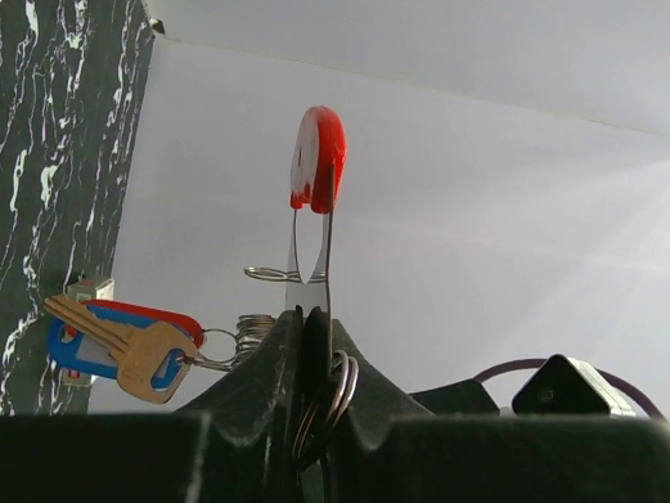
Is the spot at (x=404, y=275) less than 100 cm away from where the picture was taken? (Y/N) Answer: Y
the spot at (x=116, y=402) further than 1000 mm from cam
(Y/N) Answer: N
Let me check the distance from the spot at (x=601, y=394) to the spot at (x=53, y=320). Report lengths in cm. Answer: Approximately 49.2 cm
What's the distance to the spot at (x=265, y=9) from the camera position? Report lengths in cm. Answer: Approximately 69.7 cm
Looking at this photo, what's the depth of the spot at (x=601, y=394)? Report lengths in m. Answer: Approximately 0.233 m
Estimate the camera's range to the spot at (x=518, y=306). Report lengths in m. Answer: Approximately 0.788 m
